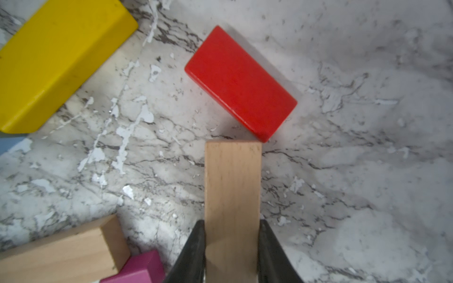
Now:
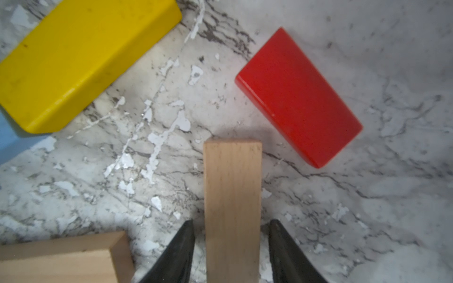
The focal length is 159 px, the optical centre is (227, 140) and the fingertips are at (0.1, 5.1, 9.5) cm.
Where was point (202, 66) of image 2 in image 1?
[160, 64]
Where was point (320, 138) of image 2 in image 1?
[261, 115]
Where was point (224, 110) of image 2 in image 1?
[183, 101]
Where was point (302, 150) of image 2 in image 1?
[249, 127]
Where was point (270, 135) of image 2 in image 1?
[226, 120]
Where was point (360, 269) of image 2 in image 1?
[323, 237]
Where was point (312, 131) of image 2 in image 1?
[253, 110]
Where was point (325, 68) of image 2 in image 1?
[266, 57]
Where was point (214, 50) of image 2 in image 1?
[169, 50]
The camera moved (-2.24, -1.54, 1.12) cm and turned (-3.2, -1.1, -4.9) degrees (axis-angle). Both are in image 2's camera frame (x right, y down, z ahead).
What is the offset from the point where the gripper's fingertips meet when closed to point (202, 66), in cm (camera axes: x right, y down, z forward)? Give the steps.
Same point in image 1: (160, 64)
Lens distortion: small
Corrected for the turn = (160, 64) rotated by (3.2, 1.1, 4.9) degrees = (169, 48)
Parallax in x = 169 - 202 = -33 px
Pixels from centre = 169 - 227 = -58 px
Depth = (focal length · move right - pixels from centre · move ahead) / parallax = (159 · (-2.24) - (-58) · 1.12) / (-33) = (-356.16 - (-64.96)) / (-33) = -291.2 / (-33) = 8.8 cm
Right of the camera ≈ -1.4 cm
Down from the camera ≈ -3.8 cm
From the fingertips = (right, down, depth) - fingertips = (-1.4, -3.8, 8.8) - (0.1, 5.1, 9.5) = (-1.5, -8.9, -0.7) cm
Between the fingers? no
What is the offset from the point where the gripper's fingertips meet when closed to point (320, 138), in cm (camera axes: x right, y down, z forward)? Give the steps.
Same point in image 1: (261, 115)
Lens distortion: small
Corrected for the turn = (261, 115) rotated by (3.2, 1.1, 4.9) degrees = (267, 109)
Parallax in x = 267 - 320 = -53 px
Pixels from centre = 267 - 227 = 40 px
Depth = (focal length · move right - pixels from centre · move ahead) / parallax = (159 · (-2.24) - 40 · 1.12) / (-53) = (-356.16 - 44.8) / (-53) = -400.96 / (-53) = 7.6 cm
Right of the camera = (x - centre x) · depth / focal length = (320 - 227) · 7.6 / 159 = 4.4 cm
Down from the camera = (y - centre y) · depth / focal length = (138 - 140) · 7.6 / 159 = -0.1 cm
From the fingertips = (right, down, depth) - fingertips = (4.4, -0.1, 7.6) - (0.1, 5.1, 9.5) = (4.3, -5.2, -1.9) cm
Between the fingers? no
